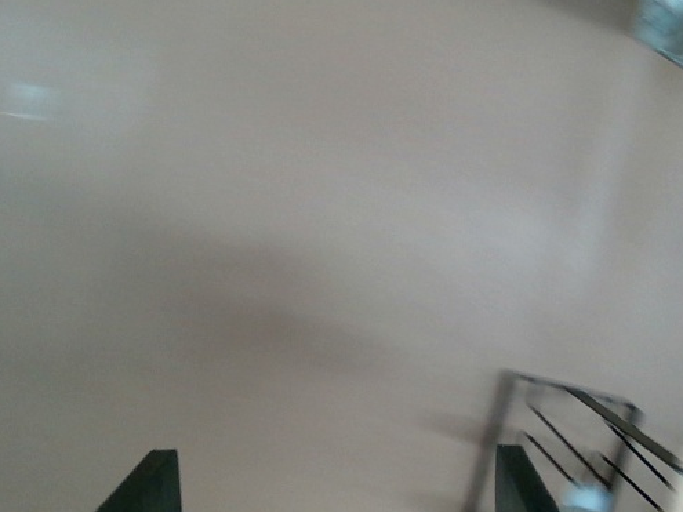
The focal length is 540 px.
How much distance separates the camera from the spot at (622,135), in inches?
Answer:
19 in.
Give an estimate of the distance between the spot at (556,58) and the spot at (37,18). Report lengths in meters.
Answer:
0.46 m.
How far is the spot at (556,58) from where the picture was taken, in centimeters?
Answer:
48 cm.
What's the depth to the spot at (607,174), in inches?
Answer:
19 in.
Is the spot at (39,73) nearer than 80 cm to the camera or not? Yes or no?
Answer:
Yes.
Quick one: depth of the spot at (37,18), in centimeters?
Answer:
47 cm.
